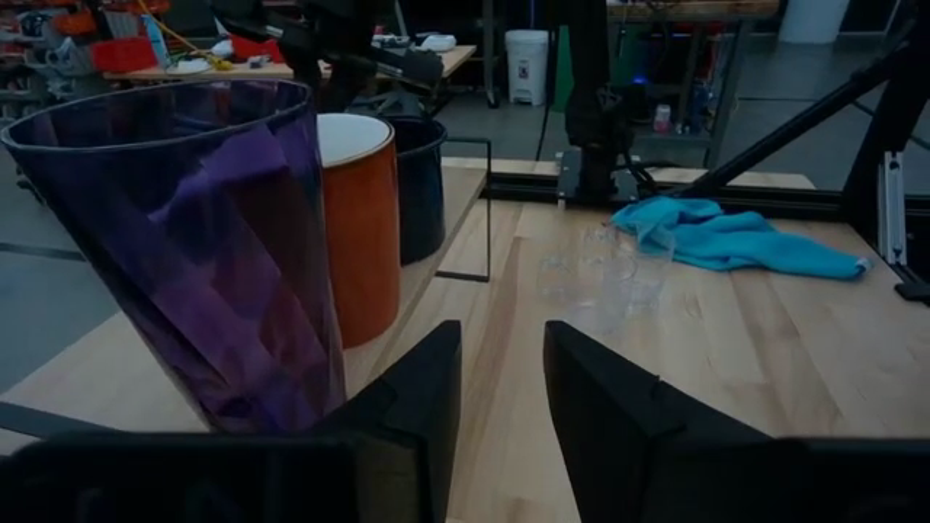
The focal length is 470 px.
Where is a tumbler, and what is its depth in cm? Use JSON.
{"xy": [204, 249], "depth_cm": 15.5}
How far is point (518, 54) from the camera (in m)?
4.11
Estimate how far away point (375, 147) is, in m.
0.24
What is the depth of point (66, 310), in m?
2.07
